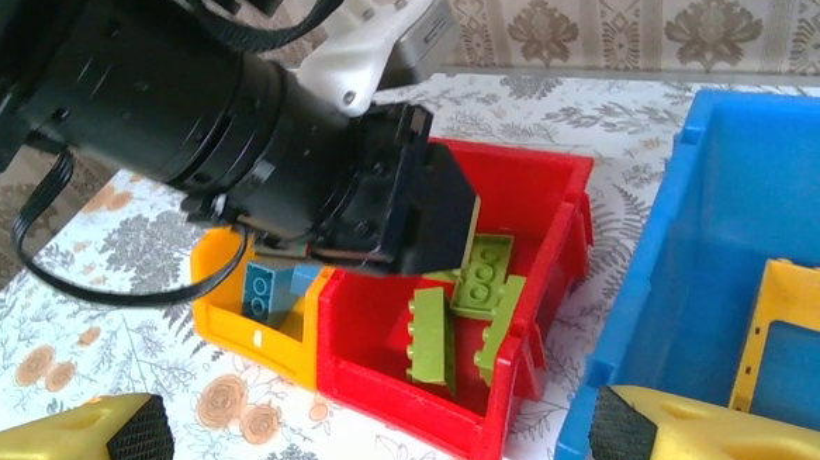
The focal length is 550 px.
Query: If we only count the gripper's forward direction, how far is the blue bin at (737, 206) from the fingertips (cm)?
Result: 21
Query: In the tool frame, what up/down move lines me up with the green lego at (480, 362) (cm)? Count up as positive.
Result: -14
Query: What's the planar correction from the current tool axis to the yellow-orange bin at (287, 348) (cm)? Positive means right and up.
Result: (-5, -16)
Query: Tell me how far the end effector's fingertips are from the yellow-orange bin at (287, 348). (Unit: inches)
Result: 11
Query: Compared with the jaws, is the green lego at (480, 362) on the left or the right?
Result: right
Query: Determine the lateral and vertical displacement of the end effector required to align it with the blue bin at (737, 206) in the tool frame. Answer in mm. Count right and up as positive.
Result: (+207, -59)
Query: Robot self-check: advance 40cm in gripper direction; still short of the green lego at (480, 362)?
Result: No
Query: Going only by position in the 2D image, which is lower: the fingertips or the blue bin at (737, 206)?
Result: The fingertips
